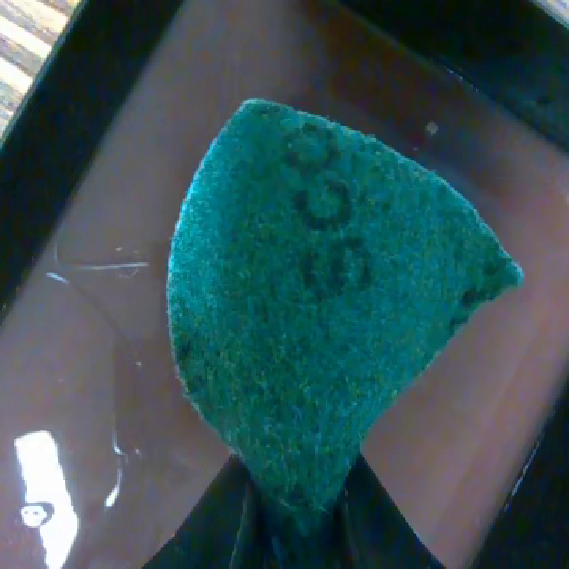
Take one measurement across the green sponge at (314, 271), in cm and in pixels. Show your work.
Actual size ≈ 5.1 cm
Opposite edges: (199, 411), (408, 160)
Size in the image = √((408 - 199)² + (411 - 160)²) = 327 px
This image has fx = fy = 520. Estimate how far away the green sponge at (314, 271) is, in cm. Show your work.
Distance from the camera = focal length · actual size / size in the image = 520 · 5.1 / 327 = 8.1 cm
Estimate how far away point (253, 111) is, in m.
0.087
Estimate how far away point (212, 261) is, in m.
0.078
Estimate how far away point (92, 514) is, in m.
0.155
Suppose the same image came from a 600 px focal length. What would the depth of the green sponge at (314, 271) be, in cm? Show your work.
Distance from the camera = focal length · actual size / size in the image = 600 · 5.1 / 327 = 9.4 cm
